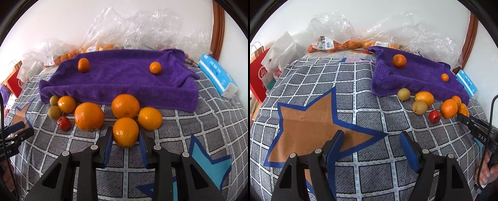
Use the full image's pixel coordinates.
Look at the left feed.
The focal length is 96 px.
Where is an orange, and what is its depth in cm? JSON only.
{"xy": [125, 128], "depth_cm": 10.0}
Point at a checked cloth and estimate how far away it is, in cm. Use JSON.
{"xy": [185, 123], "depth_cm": 13.3}
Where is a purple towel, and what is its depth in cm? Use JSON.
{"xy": [124, 80], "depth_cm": 20.5}
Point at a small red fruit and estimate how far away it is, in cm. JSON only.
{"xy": [64, 121], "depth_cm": 12.5}
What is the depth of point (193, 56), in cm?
29.7
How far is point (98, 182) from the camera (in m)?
0.080
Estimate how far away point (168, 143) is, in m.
0.114
